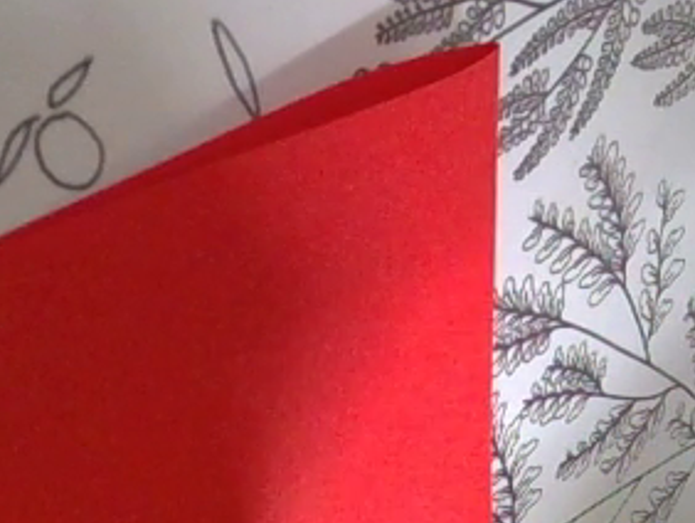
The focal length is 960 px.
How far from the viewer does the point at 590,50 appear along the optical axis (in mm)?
103

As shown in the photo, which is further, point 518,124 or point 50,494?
point 518,124

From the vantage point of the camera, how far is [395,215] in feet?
0.279

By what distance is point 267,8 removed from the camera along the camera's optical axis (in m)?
0.071

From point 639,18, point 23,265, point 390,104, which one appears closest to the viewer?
point 23,265

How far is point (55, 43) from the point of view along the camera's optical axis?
2.35 inches

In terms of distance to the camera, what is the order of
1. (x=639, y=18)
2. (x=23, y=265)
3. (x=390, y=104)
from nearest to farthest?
1. (x=23, y=265)
2. (x=390, y=104)
3. (x=639, y=18)

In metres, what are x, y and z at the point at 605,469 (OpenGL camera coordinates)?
(0.035, -0.029, -0.136)

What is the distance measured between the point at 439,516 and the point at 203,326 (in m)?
0.044

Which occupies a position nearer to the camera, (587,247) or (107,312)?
(107,312)

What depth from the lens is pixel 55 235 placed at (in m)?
0.062

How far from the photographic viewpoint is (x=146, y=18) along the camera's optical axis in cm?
6.4

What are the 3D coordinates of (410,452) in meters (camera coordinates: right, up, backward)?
(0.006, -0.019, -0.096)

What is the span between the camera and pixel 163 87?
0.066 m

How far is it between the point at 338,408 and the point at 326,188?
0.81 inches

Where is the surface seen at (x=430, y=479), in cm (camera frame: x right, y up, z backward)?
(0.8, -2.3, -10.0)

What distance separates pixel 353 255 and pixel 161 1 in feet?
0.092

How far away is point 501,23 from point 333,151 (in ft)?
0.077

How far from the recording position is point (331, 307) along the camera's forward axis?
0.082 meters

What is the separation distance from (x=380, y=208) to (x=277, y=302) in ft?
0.042

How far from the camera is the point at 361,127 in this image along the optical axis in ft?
0.261

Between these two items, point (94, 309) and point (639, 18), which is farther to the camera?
point (639, 18)
